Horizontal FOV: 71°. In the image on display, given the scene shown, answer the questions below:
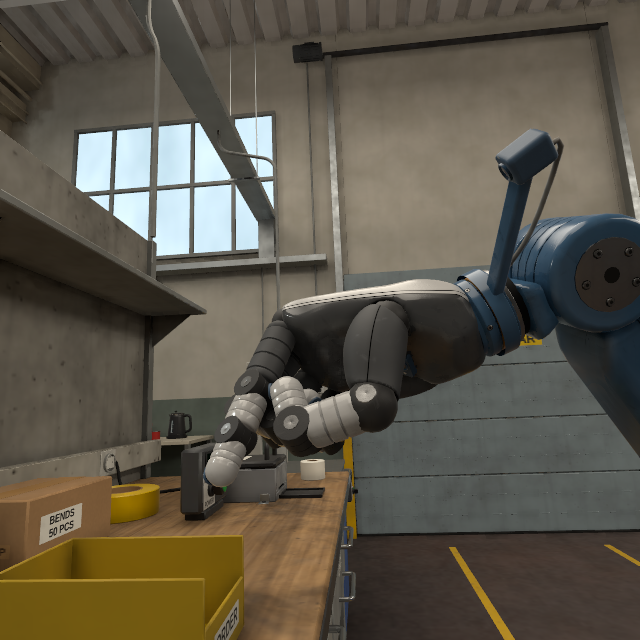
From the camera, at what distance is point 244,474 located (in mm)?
1212

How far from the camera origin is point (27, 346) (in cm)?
115.7

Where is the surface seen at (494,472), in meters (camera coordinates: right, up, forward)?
(1.509, -1.319, 3.878)

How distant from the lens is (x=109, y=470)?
138.5 centimetres

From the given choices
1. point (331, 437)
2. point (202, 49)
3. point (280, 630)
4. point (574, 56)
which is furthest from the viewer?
point (202, 49)

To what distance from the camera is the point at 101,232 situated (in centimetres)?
152.8

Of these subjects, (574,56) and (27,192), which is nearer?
(27,192)

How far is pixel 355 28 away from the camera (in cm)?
482.6

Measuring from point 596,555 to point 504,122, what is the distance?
391.2cm

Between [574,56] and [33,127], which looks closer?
[574,56]

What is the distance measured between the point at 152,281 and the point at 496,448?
3.496 meters

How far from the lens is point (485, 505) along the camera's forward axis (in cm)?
383.8

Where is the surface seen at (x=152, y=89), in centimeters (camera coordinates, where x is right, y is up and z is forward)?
(-186.1, 256.1, 498.3)

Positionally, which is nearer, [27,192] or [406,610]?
[27,192]

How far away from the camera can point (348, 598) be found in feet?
3.828

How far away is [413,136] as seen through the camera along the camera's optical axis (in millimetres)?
4594

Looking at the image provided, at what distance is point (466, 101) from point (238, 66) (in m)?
2.484

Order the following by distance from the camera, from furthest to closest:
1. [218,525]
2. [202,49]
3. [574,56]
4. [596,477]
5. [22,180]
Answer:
[202,49]
[574,56]
[596,477]
[22,180]
[218,525]

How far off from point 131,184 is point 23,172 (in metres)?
3.954

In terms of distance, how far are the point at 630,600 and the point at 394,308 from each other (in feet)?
10.461

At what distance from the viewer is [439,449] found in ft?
12.970

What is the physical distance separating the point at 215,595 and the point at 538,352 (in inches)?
160.01

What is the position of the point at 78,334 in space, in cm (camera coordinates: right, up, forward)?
(-73.8, -4.4, 137.0)
